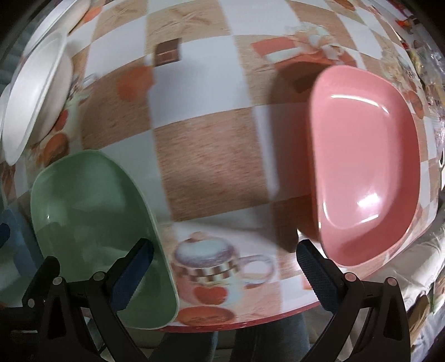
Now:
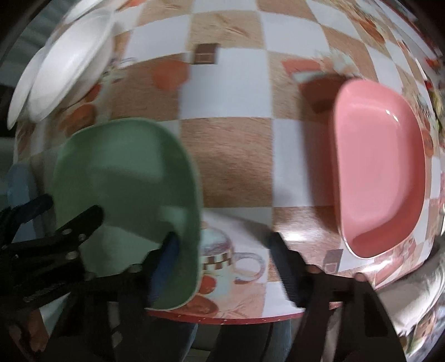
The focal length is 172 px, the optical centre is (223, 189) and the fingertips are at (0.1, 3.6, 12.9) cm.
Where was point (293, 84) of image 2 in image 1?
[267, 65]
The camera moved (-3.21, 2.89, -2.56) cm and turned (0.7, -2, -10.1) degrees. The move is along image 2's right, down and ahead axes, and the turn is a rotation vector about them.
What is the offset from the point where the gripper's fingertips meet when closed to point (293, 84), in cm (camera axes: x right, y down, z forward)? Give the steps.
In image 1: (267, 65)
Lens distortion: too large to triangulate
Depth by eye ~ 11.4 cm
Right of the camera ~ 5.8 cm
Down from the camera ~ -8.7 cm
Offset = (right, down, depth) - fingertips = (5.8, -8.7, 11.4) - (0.1, 3.6, 12.9) = (5.7, -12.3, -1.5) cm
Would the fingertips close on that exact spot? no
